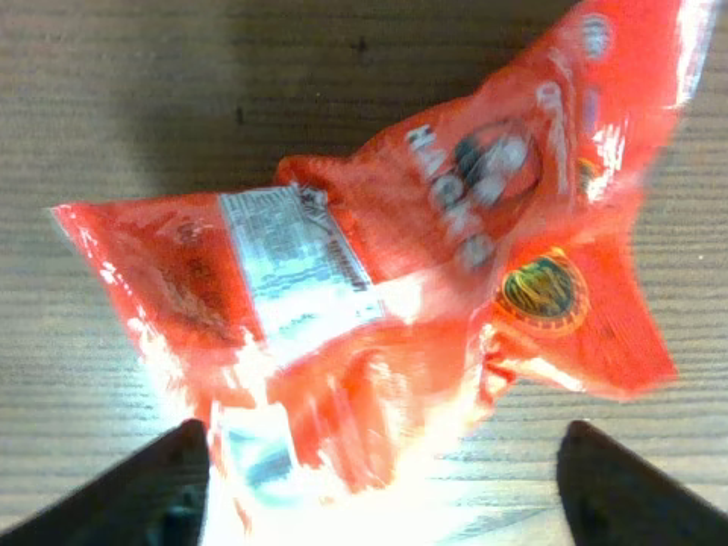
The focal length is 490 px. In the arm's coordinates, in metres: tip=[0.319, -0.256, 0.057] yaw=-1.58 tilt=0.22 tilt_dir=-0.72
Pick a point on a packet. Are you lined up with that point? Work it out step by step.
Packet: at (343, 298)
Spot straight below the gripper: (363, 391)
Offset right in the image ≈ -0.004 m
Offset up in the image ≈ 0.023 m
Image right, in the arm's axes = (cos(yaw), sin(yaw)) = (cos(-1.58), sin(-1.58)) = (-0.009, -1.000)
Image up, in the arm's axes = (-sin(yaw), cos(yaw)) = (1.000, -0.009)
Move = offset right · image right + offset up · image up = -0.004 · (-0.009, -1.000) + 0.023 · (1.000, -0.009) = (0.023, 0.004) m
New position = tip + move = (0.319, -0.256) + (0.023, 0.004) = (0.342, -0.252) m
Length of the move = √(0.023² + 0.004²) = 0.023 m
Lined up (within 0.02 m)? 0.023 ≥ 0.02, so no
